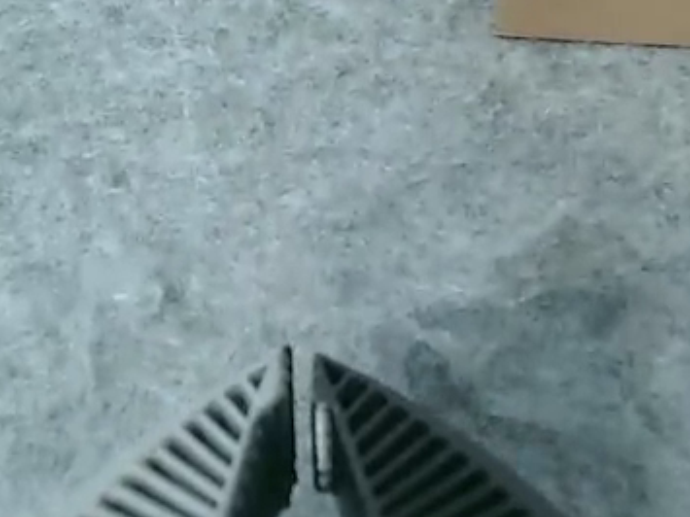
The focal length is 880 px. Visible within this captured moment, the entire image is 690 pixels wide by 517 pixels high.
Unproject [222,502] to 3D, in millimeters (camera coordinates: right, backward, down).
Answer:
(-13, -96, 26)

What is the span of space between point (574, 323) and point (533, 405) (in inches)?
0.79

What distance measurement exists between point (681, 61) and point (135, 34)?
0.138 m

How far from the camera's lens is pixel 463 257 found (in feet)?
0.629

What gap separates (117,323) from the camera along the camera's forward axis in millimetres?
193

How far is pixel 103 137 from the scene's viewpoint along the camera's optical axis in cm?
21.4

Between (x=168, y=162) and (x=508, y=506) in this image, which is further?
(x=168, y=162)

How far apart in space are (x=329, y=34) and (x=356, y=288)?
0.238ft

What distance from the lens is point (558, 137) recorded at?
7.96 inches

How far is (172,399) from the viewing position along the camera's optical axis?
0.185 metres

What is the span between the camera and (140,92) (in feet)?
0.720

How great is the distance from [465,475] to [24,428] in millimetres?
116

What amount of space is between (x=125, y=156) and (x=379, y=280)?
0.069 m

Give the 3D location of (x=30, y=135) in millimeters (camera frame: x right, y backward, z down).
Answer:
(-76, -216, -30)

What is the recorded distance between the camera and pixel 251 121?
213mm

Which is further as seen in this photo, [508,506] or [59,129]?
[59,129]

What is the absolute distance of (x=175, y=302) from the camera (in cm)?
19.4

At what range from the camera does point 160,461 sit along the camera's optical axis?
0.103 metres

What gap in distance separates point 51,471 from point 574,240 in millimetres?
119

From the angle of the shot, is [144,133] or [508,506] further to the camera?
[144,133]

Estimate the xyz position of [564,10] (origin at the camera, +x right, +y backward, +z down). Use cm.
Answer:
(5.4, -21.1, -6.1)
